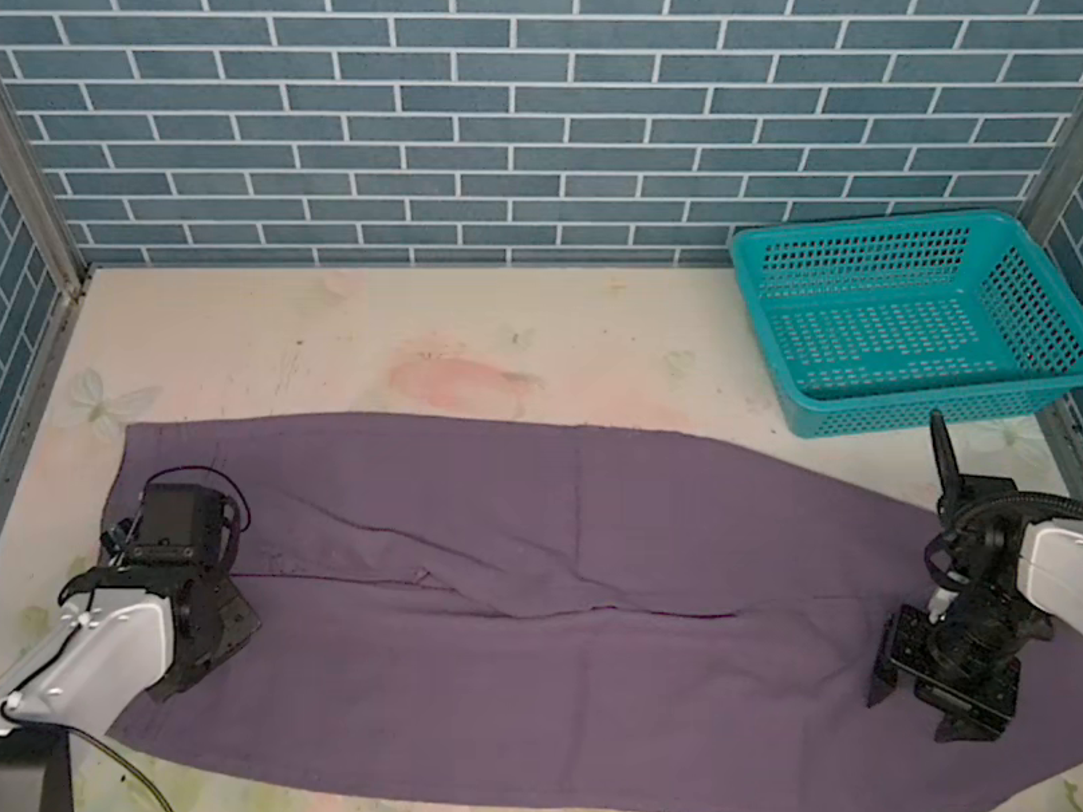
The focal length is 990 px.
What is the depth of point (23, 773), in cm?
43.8
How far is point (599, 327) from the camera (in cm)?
117.6
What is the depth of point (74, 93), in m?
1.07
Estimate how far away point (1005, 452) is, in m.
1.08
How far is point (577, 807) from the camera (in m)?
0.83
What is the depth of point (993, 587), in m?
0.71
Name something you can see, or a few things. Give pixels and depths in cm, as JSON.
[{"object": "teal plastic basket", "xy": [857, 323], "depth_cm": 119.0}]
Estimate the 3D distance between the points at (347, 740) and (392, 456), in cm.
30.3
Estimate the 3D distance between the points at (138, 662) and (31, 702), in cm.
10.6
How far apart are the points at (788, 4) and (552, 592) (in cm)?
63.1
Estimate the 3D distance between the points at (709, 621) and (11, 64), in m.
0.91
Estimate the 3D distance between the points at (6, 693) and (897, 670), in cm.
65.3
